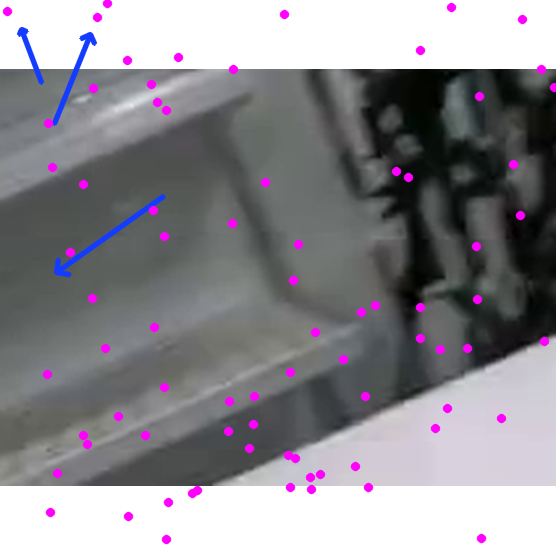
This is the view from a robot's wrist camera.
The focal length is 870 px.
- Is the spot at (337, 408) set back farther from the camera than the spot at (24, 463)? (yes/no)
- Yes.
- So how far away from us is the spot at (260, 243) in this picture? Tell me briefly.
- Looks like 1.47 m.
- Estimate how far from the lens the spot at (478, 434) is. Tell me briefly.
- Roughly 0.57 m from the viewpoint.
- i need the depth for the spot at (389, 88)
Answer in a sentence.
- The depth is 1.33 m.
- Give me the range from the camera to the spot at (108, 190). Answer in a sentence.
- I'd say 1.43 m.
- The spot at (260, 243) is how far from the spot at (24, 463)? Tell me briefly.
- Looks like 0.56 m.
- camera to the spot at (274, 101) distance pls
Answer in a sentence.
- I'd estimate 1.14 m.
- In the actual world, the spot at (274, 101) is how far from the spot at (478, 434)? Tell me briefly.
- About 0.66 m.
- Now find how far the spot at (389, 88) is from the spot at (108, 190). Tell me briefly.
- Around 0.47 m.
